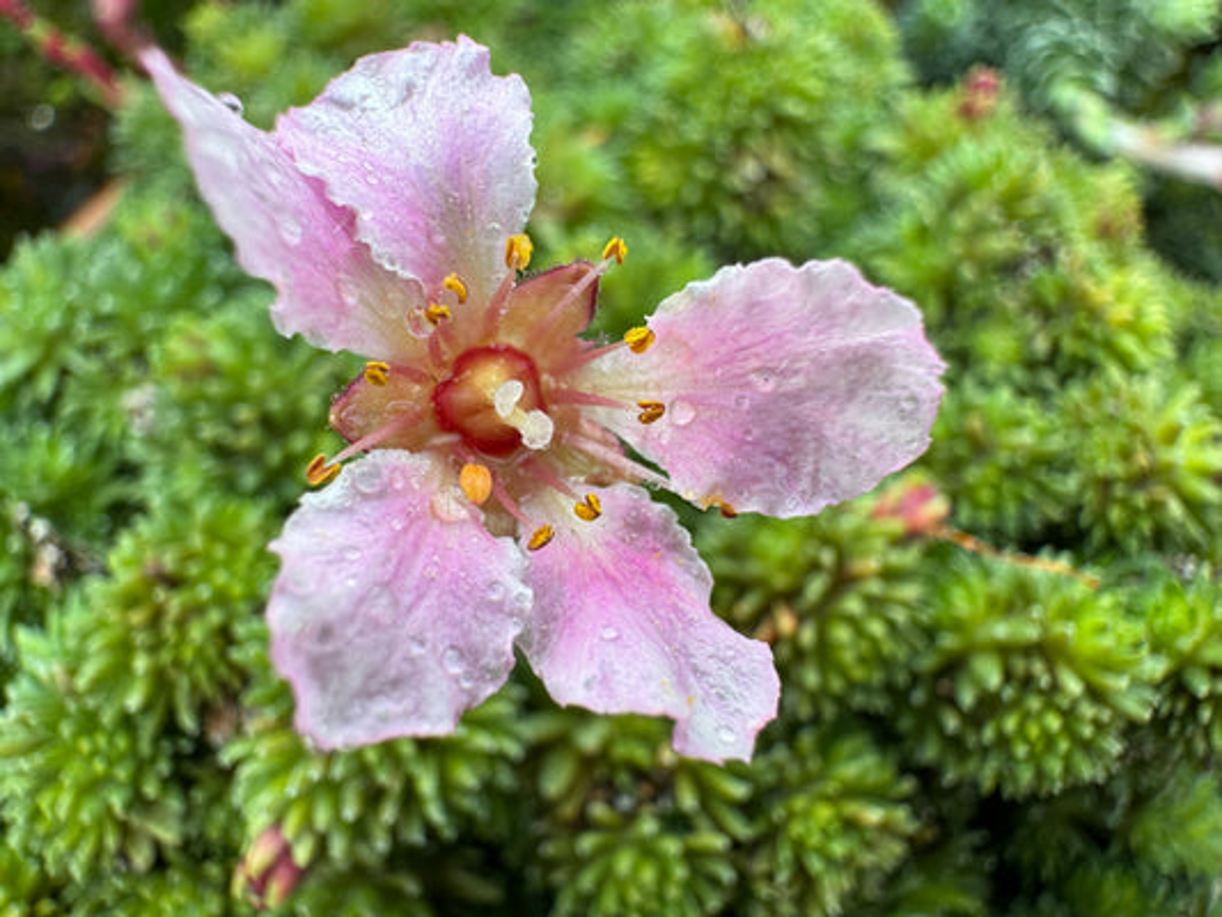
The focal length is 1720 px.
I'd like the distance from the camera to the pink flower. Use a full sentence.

From the viewpoint of this photo, the pink flower is 39 mm away.

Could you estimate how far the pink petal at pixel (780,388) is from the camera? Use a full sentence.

The pink petal at pixel (780,388) lies at roughly 38 mm from the camera.

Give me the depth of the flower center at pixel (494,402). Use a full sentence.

The z-distance from the camera to the flower center at pixel (494,402) is 39 mm.

